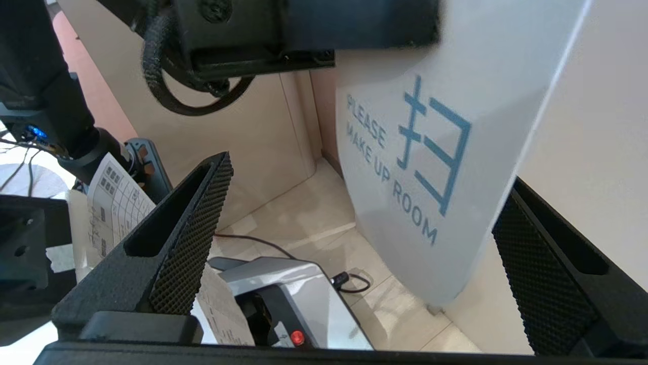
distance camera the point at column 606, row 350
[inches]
I'd say 2.5 in.
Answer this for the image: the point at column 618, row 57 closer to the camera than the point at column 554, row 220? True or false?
false
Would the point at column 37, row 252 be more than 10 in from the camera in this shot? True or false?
false
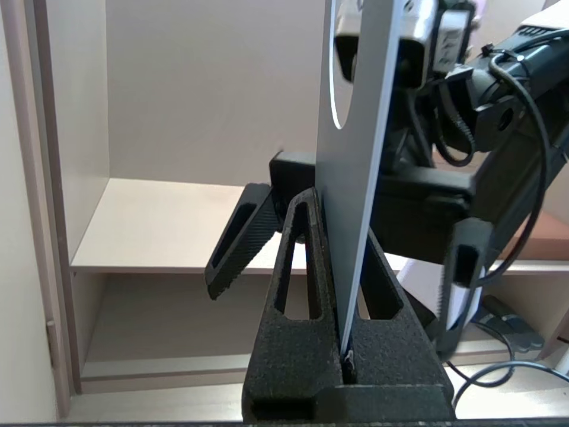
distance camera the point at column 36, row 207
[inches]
I'd say 26.8 in.
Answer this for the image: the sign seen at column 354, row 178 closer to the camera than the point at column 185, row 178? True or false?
true
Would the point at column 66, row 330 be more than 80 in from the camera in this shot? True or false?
false
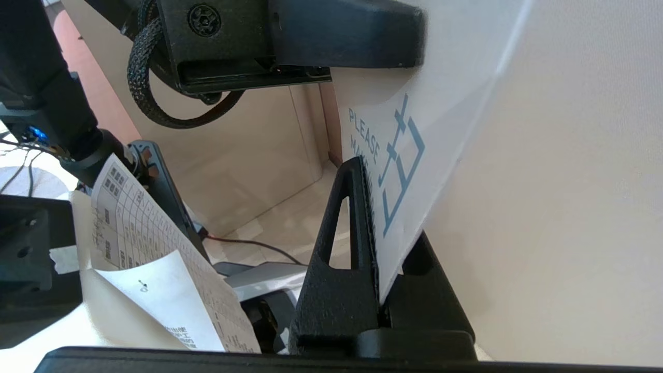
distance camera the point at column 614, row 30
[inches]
I'd say 9.5 in.
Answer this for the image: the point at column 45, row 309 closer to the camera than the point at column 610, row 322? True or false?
true
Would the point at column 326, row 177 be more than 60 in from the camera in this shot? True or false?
false
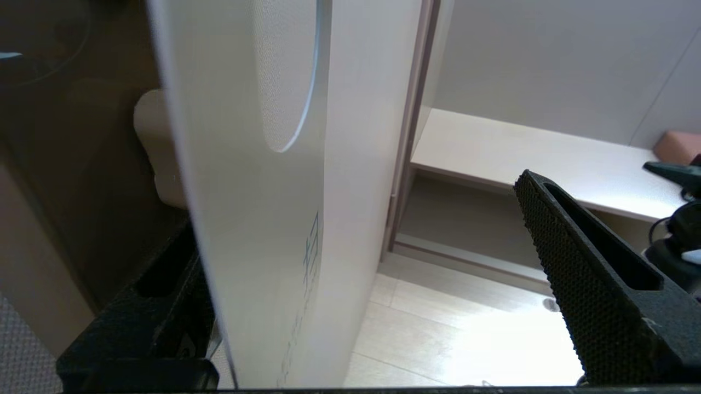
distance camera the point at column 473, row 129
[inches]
I'd say 54.1 in.
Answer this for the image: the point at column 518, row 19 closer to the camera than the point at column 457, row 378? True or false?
false
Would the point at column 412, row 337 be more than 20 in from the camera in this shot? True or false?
true
